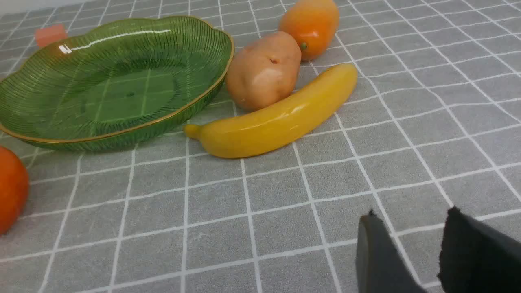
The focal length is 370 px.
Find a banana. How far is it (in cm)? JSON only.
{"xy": [246, 135], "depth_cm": 30.4}
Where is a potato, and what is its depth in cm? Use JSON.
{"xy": [263, 70], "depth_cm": 33.4}
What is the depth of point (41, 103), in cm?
40.9
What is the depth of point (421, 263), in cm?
22.9
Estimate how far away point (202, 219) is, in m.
0.275
